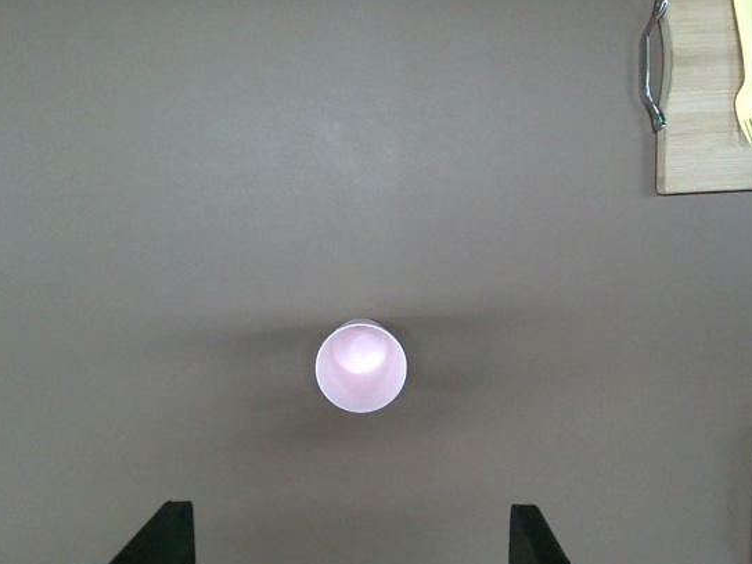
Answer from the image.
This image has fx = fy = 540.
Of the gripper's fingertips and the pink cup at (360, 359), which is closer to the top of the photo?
the pink cup at (360, 359)
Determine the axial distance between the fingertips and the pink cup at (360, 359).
roughly 36 cm
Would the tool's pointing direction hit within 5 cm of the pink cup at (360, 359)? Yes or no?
yes
